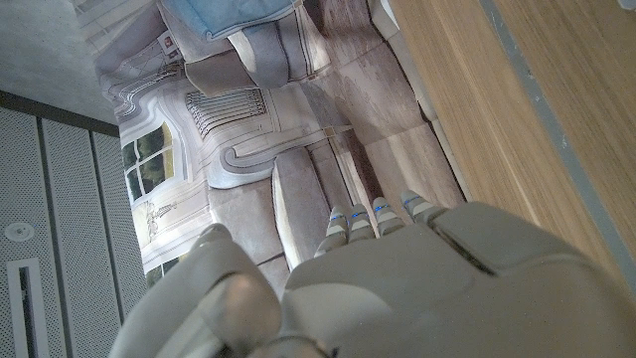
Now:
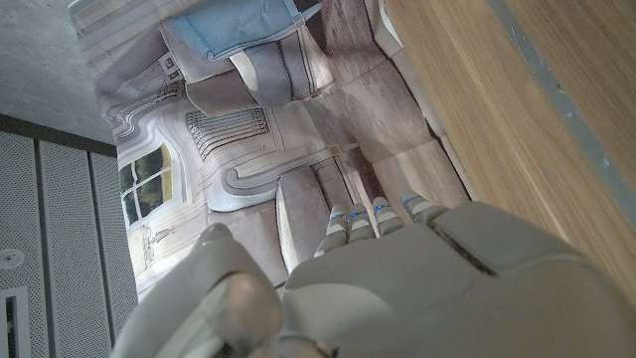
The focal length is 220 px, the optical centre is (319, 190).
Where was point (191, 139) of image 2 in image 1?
[190, 119]
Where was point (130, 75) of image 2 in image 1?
[130, 53]
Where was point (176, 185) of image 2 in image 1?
[177, 163]
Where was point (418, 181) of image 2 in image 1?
[408, 163]
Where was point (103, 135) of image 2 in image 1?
[104, 114]
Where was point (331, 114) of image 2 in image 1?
[327, 96]
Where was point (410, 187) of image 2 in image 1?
[400, 169]
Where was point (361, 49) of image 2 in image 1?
[358, 31]
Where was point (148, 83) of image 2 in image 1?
[148, 61]
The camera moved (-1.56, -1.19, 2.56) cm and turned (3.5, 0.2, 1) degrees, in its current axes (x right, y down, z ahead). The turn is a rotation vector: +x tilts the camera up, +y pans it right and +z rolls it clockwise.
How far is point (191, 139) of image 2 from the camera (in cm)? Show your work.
In image 1: (190, 119)
Lens distortion: small
Without the rotation = (190, 119) rotated by (-3.5, -0.2, -1) degrees = (190, 136)
Shift in y = 136 - 139 = -3 px, too small to triangulate
Depth by eye: about 54.1 cm
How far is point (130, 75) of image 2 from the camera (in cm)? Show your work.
In image 1: (130, 53)
Lens distortion: small, but non-square pixels can throw off triangulation
Depth by eye: about 66.4 cm
